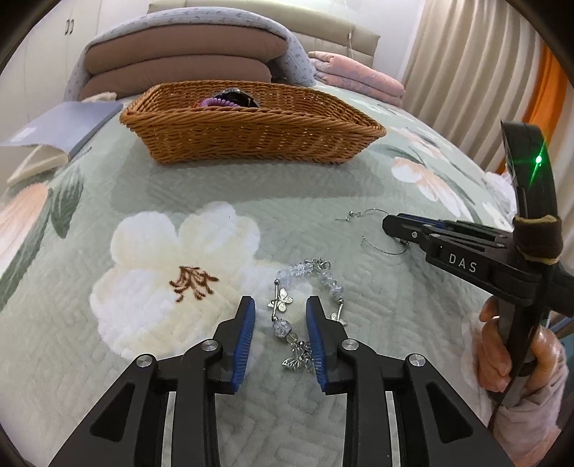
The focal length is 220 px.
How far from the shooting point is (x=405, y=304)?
14.0 cm

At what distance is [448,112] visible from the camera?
1.18m

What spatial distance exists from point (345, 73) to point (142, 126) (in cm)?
132.8

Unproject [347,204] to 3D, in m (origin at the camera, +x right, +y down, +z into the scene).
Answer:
(0.061, -0.039, 0.201)

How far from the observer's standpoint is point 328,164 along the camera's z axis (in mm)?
250

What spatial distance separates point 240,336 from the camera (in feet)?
0.28

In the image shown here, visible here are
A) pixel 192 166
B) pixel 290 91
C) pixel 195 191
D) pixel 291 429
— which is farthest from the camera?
pixel 290 91

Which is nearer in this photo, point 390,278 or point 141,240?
point 141,240

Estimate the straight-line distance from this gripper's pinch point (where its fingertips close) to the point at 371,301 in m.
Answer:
0.06

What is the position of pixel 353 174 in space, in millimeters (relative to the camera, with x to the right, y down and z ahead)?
(86, -87, 249)

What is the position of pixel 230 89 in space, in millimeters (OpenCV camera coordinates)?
(-61, -181, 206)

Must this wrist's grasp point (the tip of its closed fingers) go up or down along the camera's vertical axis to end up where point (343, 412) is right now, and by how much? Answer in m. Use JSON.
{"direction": "down", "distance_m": 0.052}

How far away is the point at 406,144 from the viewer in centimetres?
43.0

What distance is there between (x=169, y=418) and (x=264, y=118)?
0.21 m

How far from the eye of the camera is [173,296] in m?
0.11

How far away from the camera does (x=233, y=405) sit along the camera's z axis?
84 mm

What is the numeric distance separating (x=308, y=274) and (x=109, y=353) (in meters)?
0.13

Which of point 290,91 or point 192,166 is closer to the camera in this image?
point 192,166

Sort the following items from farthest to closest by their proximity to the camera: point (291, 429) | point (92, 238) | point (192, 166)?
1. point (192, 166)
2. point (92, 238)
3. point (291, 429)

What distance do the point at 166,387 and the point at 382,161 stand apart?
14.23 inches

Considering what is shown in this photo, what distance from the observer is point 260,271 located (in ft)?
0.46

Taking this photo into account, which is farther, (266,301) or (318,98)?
(318,98)

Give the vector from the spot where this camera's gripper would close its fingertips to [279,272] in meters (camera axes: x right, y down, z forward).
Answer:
(-0.002, -0.018, 0.010)

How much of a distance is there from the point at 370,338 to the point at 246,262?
3.62 inches

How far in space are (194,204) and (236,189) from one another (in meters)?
0.04

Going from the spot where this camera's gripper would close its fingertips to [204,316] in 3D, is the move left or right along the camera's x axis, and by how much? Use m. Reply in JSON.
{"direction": "left", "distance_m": 0.042}

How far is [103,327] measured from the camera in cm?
8.9
